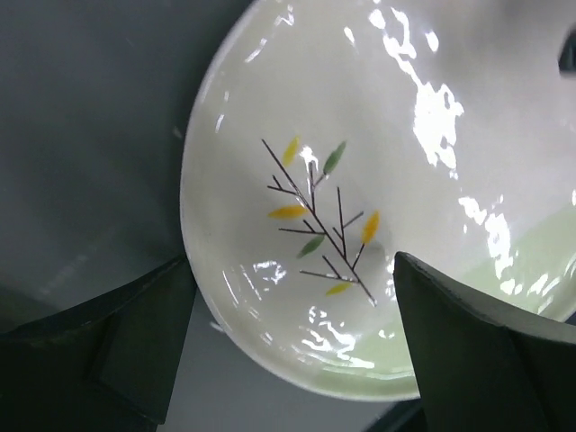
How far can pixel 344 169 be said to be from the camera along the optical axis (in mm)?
140

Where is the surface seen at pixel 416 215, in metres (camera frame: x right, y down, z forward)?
(0.053, 0.000, 0.152)

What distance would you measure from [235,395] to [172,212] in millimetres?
100

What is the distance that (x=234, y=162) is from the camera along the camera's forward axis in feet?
0.424

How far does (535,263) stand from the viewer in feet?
0.579

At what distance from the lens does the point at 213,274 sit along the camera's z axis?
0.462 feet

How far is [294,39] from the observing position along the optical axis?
0.124m

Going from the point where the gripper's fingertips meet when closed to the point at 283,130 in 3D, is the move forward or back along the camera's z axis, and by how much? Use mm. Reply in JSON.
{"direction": "back", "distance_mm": 19}

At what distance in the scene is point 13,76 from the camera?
115 mm

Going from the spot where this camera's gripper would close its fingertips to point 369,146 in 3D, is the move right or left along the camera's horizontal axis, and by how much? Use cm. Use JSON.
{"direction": "right", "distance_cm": 3.0}

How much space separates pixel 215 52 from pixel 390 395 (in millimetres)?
175

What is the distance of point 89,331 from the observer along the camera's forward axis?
0.239ft

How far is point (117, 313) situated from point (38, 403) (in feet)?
0.081

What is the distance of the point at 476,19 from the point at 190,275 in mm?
150

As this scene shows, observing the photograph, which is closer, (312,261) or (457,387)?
(457,387)

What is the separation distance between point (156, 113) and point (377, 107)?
84 millimetres

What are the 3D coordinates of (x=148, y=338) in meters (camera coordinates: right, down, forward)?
(-0.041, 0.035, 0.101)

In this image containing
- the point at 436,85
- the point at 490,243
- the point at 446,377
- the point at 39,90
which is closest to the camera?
the point at 446,377

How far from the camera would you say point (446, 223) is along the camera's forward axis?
15.7 centimetres

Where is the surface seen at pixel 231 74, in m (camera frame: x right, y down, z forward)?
(-0.021, -0.049, 0.121)

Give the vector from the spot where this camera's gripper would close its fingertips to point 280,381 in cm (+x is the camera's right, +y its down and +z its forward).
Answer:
(-0.7, 6.6, 3.2)

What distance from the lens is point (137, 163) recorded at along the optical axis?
5.24 inches

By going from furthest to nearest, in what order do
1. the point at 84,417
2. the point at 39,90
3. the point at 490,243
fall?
the point at 490,243 → the point at 39,90 → the point at 84,417

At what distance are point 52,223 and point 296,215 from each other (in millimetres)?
93

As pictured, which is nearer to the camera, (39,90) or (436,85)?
(39,90)

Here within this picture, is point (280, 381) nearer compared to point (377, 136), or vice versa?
point (377, 136)

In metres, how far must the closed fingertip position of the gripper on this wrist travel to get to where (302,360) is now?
0.050
